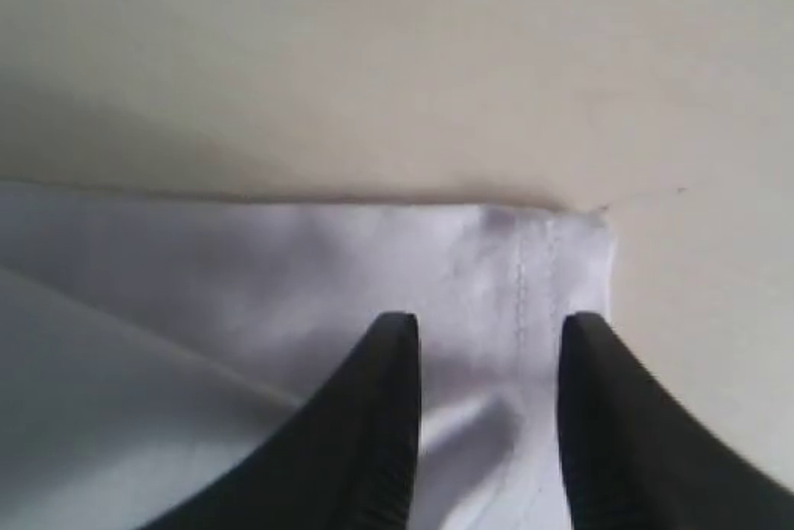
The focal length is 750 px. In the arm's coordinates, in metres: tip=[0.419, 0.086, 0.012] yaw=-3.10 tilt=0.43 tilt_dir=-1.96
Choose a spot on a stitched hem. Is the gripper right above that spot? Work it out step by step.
Stitched hem: pixel (527, 265)
Spot straight below the gripper: (451, 323)
Error right in the picture: about 0.015 m
Error up in the picture: about 0.011 m
Picture right, in the arm's axes = (cos(yaw), sin(yaw)) = (cos(-3.10), sin(-3.10)) = (-0.999, -0.042)
Picture up, in the arm's axes = (-sin(yaw), cos(yaw)) = (0.042, -0.999)
Move = error right * picture right + error up * picture up = 0.015 * (-0.999, -0.042) + 0.011 * (0.042, -0.999) = (-0.015, -0.012) m
Goal = tip + move = (0.419, 0.086) + (-0.015, -0.012) = (0.404, 0.074) m
Distance to move = sqrt((-0.015)^2 + (-0.012)^2) = 0.019 m
Lined up (within 0.02 m)? 0.019 < 0.02, so yes
